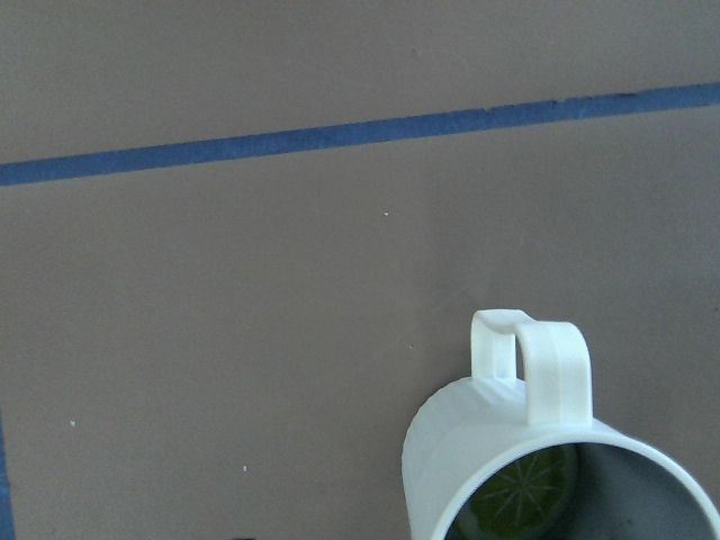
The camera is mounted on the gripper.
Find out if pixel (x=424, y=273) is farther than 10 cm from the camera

Yes.

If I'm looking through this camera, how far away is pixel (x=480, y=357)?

Approx. 22.1 cm.

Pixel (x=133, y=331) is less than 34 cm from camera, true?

Yes.

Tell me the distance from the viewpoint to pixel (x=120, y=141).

Approx. 23.2 cm.

